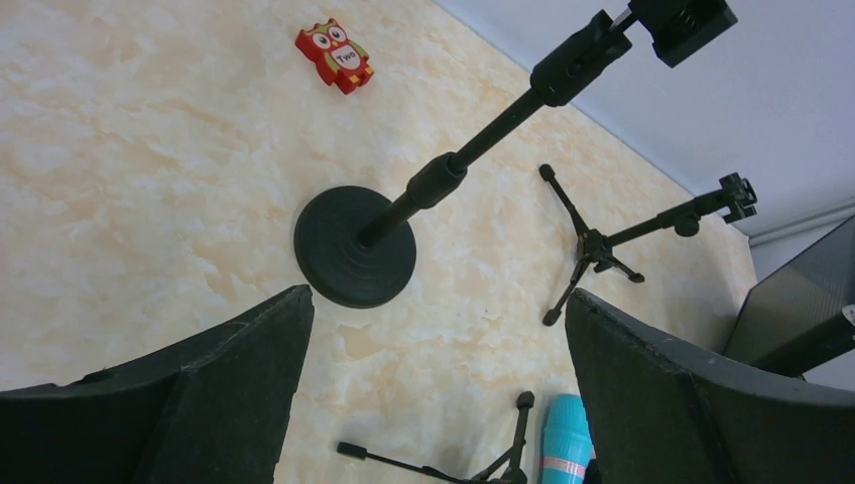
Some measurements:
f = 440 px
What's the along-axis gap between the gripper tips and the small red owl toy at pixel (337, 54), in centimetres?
33.4 centimetres
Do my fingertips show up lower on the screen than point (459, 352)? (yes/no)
no
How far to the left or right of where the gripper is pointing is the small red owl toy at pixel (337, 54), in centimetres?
9.6 centimetres left
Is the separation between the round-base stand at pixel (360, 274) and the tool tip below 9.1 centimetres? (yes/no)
no
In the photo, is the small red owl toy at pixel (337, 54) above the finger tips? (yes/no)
yes
